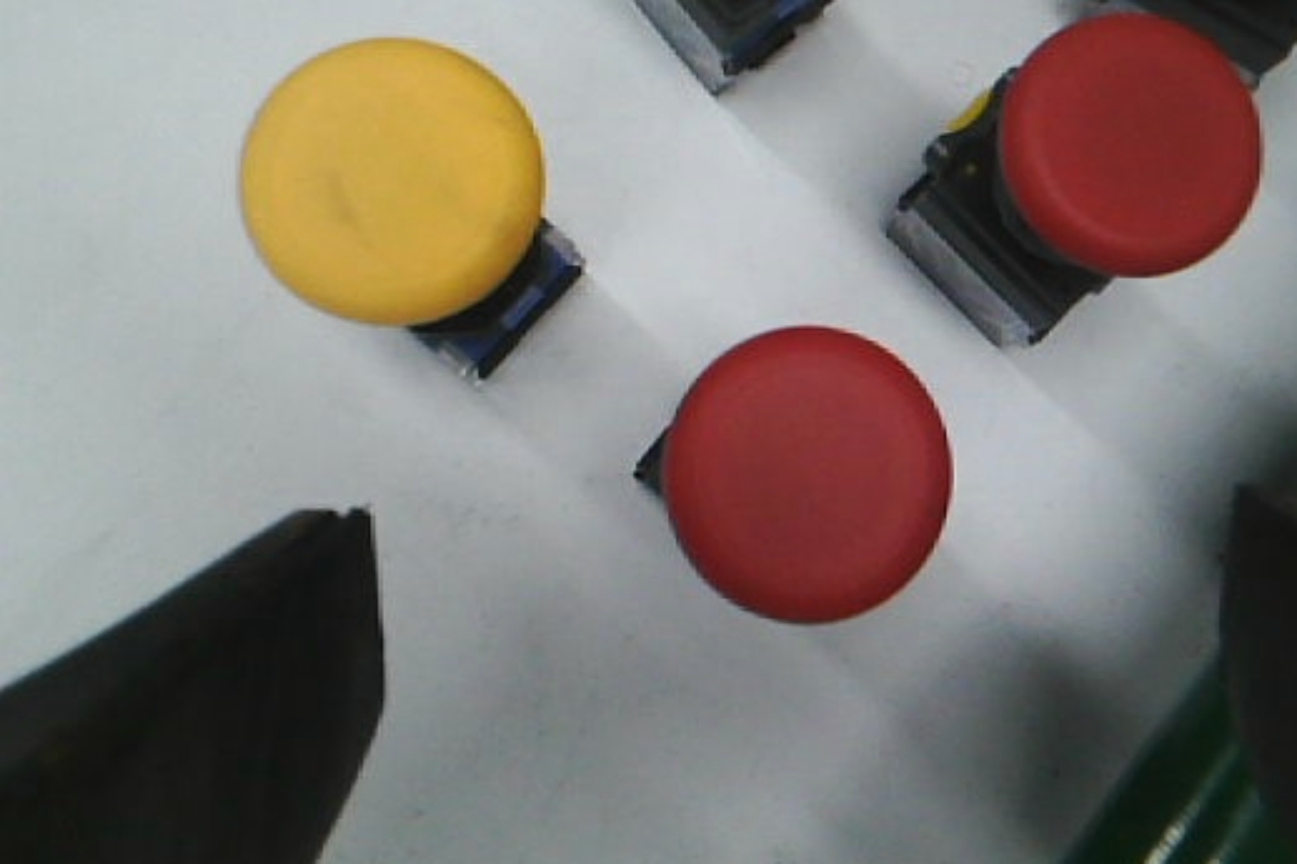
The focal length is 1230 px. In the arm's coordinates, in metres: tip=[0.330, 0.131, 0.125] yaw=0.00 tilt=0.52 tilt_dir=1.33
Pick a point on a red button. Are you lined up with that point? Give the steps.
Red button: pixel (807, 477)
Going straight down, the gripper lands at: (742, 612)
Error right in the picture ≈ 0.008 m
Error up in the picture ≈ 0.017 m
Picture right, in the arm's axes = (cos(yaw), sin(yaw)) = (cos(0.00), sin(0.00)) = (1.000, 0.000)
Picture up, in the arm's axes = (-sin(yaw), cos(yaw)) = (0.000, 1.000)
Move = error right × picture right + error up × picture up = 0.008 × (1.000, 0.000) + 0.017 × (0.000, 1.000) = (0.008, 0.017) m
New position = tip + move = (0.330, 0.131) + (0.008, 0.017) = (0.338, 0.148) m
Length of the move = √(0.008² + 0.017²) = 0.019 m
Lined up (within 0.02 m)? 0.019 < 0.02, so yes
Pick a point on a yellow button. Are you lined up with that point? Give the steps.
Yellow button: pixel (389, 156)
Going straight down, the gripper lands at: (742, 612)
Error right in the picture ≈ -0.048 m
Error up in the picture ≈ 0.057 m
Picture right, in the arm's axes = (cos(yaw), sin(yaw)) = (cos(0.00), sin(0.00)) = (1.000, 0.000)
Picture up, in the arm's axes = (-sin(yaw), cos(yaw)) = (0.000, 1.000)
Move = error right × picture right + error up × picture up = -0.048 × (1.000, 0.000) + 0.057 × (0.000, 1.000) = (-0.048, 0.057) m
New position = tip + move = (0.330, 0.131) + (-0.048, 0.057) = (0.282, 0.188) m
Length of the move = √((-0.048)² + 0.057²) = 0.075 m
Lined up (within 0.02 m)? 0.075 ≥ 0.02, so no
